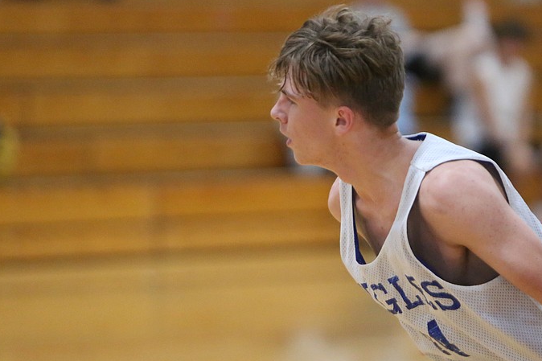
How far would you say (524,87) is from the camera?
1882cm

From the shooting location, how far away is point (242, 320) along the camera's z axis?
1224cm

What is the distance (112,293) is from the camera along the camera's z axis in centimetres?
1386

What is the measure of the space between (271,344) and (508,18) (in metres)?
8.95

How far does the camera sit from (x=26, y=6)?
750 inches

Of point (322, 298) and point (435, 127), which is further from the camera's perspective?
point (435, 127)

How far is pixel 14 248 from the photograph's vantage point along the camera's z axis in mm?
16075

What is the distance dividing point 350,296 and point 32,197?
10.7ft

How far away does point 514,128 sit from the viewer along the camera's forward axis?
1884 cm

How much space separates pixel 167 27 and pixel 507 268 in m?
16.0

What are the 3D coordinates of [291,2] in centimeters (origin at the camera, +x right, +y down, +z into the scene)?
(19, -165, 2125)

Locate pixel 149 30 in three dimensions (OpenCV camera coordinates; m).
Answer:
(-1.04, -1.29, 19.77)

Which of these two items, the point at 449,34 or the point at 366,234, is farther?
the point at 449,34

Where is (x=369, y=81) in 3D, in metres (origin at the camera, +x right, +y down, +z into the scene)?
(0.18, -0.18, 4.27)

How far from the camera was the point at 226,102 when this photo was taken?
62.5ft

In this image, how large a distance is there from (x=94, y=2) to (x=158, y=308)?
7086 millimetres

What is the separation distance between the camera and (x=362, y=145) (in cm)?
440

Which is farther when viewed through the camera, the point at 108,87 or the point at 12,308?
the point at 108,87

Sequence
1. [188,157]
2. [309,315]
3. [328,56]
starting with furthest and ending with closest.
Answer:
[188,157]
[309,315]
[328,56]

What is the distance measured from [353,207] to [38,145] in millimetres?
12636

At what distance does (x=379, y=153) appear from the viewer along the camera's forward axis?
14.6ft

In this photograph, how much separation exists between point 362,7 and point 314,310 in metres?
6.82

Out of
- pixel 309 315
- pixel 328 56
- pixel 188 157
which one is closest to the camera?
pixel 328 56
